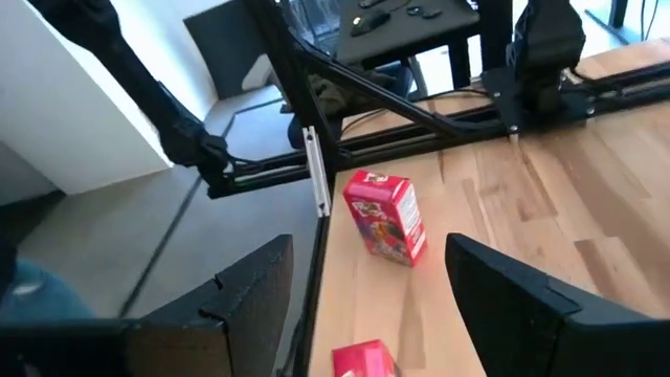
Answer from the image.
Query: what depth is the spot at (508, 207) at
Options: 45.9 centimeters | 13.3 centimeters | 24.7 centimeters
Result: 45.9 centimeters
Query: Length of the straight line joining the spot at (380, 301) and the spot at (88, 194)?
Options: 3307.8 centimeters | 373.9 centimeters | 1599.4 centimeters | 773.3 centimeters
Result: 373.9 centimeters
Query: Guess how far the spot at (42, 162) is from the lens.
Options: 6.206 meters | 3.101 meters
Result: 3.101 meters
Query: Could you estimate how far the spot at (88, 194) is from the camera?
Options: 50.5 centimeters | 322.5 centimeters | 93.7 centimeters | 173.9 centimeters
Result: 322.5 centimeters
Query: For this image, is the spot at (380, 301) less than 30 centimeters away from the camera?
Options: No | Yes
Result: No
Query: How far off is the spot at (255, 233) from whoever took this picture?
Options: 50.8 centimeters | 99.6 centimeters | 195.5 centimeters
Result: 195.5 centimeters
